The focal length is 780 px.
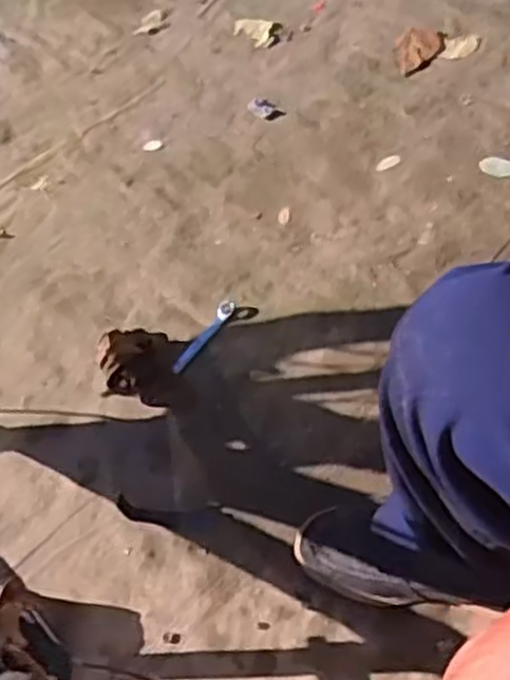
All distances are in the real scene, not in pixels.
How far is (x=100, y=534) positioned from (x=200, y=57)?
87.0 centimetres

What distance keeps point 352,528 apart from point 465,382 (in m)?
0.448

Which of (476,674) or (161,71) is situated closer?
(476,674)

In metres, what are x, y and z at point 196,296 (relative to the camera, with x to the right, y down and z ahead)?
(-0.076, -0.062, 1.063)

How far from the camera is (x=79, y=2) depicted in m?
1.561

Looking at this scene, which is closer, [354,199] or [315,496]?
[315,496]

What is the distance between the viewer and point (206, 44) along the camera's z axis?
4.531ft

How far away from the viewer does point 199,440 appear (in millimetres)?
941

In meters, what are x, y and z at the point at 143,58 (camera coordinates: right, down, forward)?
(-0.204, -0.519, 1.413)

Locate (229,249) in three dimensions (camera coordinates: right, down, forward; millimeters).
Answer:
(-36, -136, 1155)

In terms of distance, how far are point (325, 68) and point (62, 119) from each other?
0.470 metres

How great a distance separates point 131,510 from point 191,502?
6.8 centimetres

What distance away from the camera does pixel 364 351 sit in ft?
3.178

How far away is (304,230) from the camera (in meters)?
1.101

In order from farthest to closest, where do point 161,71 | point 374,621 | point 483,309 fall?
1. point 161,71
2. point 374,621
3. point 483,309

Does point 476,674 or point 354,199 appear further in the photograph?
point 354,199

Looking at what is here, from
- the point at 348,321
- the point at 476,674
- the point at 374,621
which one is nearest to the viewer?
the point at 476,674

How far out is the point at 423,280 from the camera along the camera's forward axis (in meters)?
0.982

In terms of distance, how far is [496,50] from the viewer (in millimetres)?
1170

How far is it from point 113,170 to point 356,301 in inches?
19.56

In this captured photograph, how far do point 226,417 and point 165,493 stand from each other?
0.365 ft

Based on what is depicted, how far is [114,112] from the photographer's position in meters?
1.378

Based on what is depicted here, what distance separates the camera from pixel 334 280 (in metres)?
1.033
